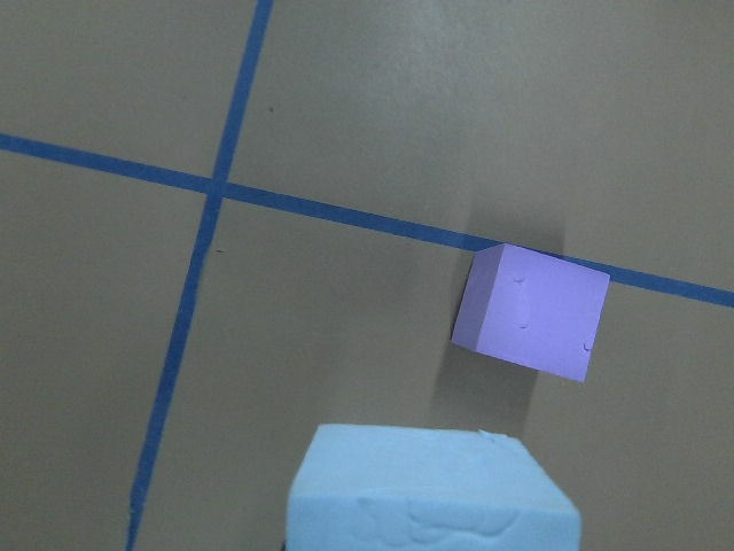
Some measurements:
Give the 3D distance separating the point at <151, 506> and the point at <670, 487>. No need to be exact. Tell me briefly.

As the crow flies, the point at <151, 506> to the point at <670, 487> is 0.32 metres.

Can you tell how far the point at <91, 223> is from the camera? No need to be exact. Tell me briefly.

Looking through the camera, the point at <91, 223> is about 0.32 metres away.

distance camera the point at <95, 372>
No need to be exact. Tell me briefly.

The z-distance from the camera to the point at <95, 372> is 0.32 metres.

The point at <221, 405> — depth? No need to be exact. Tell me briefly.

In camera coordinates, the point at <221, 405> has a depth of 0.32 metres.

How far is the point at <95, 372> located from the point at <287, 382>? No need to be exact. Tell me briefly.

A string stretched from the point at <95, 372> to the point at <287, 382> would measure 0.11 metres.

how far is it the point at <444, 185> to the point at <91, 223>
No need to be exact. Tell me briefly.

The distance of the point at <444, 185> from the point at <91, 223> is about 0.22 metres.

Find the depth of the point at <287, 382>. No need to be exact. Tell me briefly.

From where the picture was taken, the point at <287, 382> is about 0.32 metres away.

